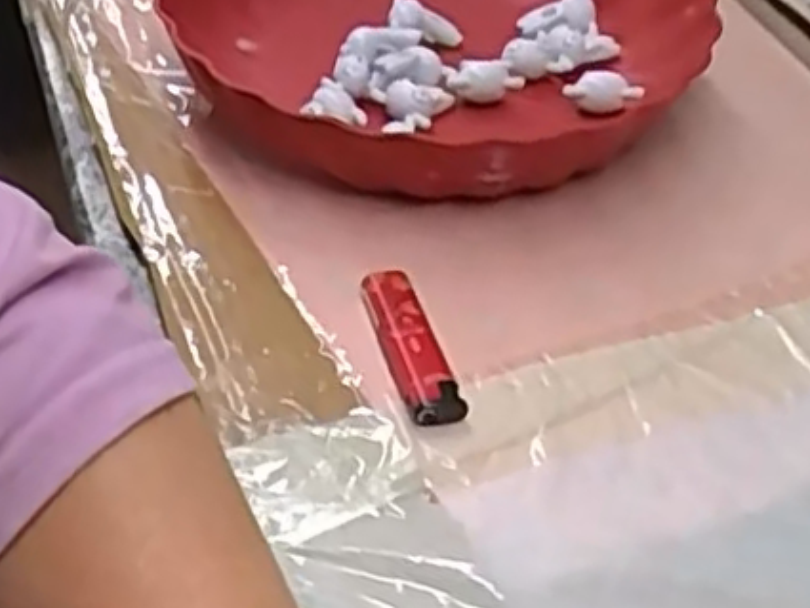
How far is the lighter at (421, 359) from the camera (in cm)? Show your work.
Endpoints: (375, 272), (445, 426)
True span ≈ 6.1 cm
Span in pixels = √((445 - 375)² + (426 - 272)²) = 169 px
Focal length ≈ 1140 px
Depth = focal length · true span / span in pixels = 1140 · 6.1 / 169 = 41.1 cm
